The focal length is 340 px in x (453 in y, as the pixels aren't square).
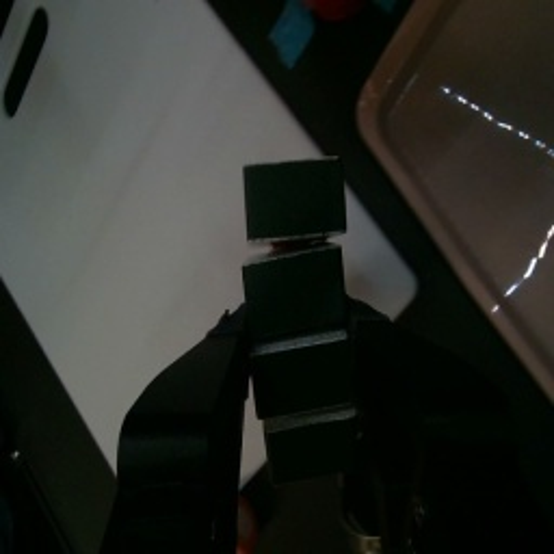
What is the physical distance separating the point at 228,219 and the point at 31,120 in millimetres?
224

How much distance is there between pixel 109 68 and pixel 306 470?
0.295 meters

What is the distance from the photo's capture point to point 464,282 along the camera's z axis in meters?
0.203

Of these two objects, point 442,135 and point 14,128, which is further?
point 14,128

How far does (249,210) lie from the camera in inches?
4.59

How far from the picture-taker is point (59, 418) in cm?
33.5

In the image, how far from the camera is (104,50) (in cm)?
28.8

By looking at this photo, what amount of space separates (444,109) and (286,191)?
5.68 inches

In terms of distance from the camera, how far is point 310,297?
116 millimetres

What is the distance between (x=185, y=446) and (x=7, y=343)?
39.2 centimetres

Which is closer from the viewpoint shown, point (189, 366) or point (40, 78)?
point (189, 366)

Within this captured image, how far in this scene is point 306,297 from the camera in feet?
0.379

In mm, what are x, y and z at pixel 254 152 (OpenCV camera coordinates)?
(-18, -69, 248)

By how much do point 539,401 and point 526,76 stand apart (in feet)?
0.465

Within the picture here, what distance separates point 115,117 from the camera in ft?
0.947

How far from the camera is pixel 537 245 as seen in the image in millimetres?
193

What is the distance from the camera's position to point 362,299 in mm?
229

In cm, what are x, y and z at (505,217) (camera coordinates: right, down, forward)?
(13.4, -2.7, 19.8)

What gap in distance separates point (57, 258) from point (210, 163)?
0.584ft

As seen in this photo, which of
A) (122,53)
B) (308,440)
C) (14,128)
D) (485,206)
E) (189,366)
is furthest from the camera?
(14,128)

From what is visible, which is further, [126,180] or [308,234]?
[126,180]

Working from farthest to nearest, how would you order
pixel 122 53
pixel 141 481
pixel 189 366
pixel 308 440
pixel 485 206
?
pixel 122 53 → pixel 485 206 → pixel 308 440 → pixel 189 366 → pixel 141 481

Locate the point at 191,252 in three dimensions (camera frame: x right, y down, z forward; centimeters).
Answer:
(-7.0, -1.5, 27.1)
